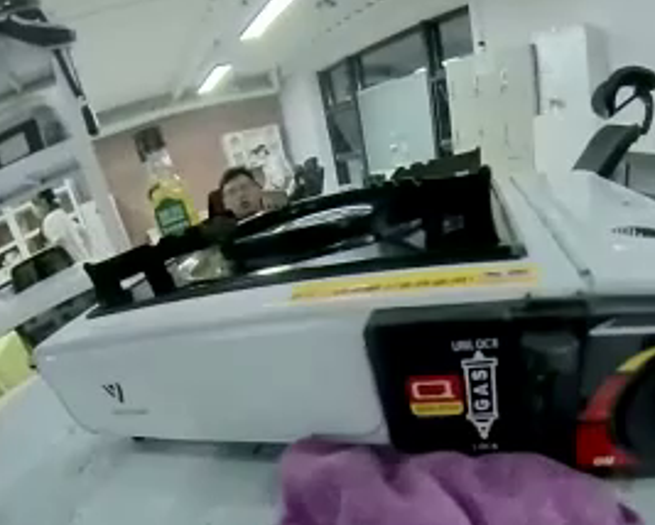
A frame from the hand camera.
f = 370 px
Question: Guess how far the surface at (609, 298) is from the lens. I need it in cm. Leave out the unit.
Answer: 8.0

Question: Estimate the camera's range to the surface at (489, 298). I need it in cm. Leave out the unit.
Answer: 9.4

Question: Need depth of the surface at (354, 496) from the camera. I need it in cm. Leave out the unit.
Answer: 8.4

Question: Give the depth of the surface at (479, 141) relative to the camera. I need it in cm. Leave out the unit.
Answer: 317.8

